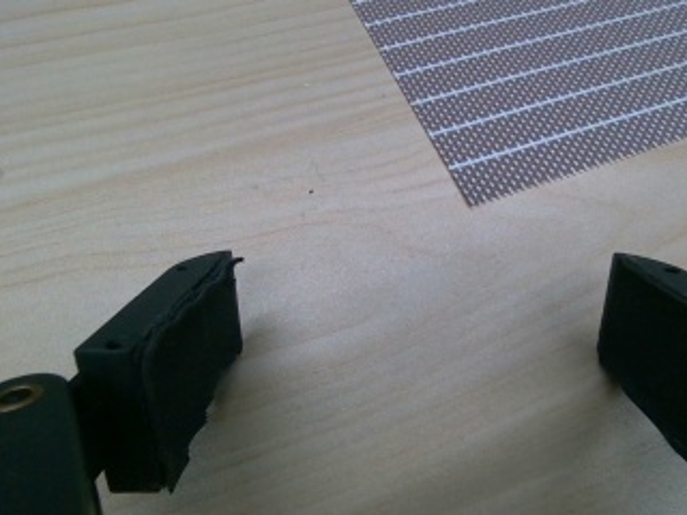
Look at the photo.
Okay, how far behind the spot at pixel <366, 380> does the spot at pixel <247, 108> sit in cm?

Relative to the spot at pixel <366, 380>, the spot at pixel <247, 108> is further back by 4.0 centimeters.

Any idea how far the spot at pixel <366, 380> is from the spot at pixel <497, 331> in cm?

The estimated distance from the spot at pixel <497, 331> to the spot at pixel <366, 380> is 3.1 centimeters.

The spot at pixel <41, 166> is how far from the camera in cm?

From the viewpoint of this photo, the spot at pixel <41, 166> is 13.2 centimeters away.

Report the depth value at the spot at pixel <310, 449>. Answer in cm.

The distance between the lens and the spot at pixel <310, 449> is 9.2 centimeters.

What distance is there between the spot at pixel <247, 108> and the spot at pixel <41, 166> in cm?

distance from the spot at pixel <247, 108> to the spot at pixel <41, 166> is roughly 5.7 centimeters

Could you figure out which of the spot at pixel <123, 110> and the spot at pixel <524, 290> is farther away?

Between the spot at pixel <123, 110> and the spot at pixel <524, 290>, the more distant from the lens is the spot at pixel <123, 110>.

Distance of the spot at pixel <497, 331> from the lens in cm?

Along the camera's viewing axis, the spot at pixel <497, 331> is 10.1 centimeters out.

